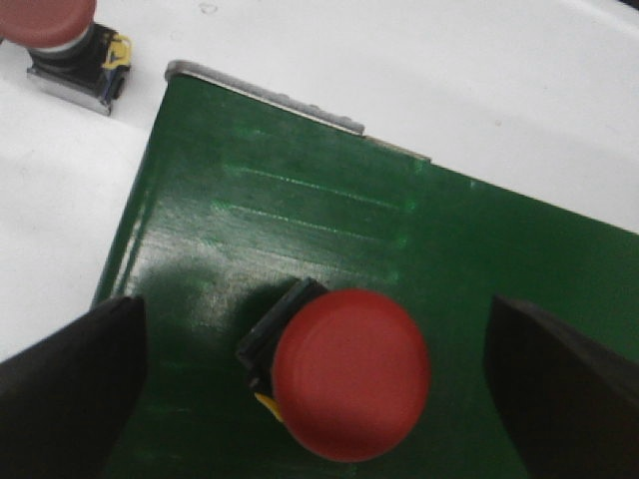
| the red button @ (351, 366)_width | 3.7 cm |
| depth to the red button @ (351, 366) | 11.1 cm |
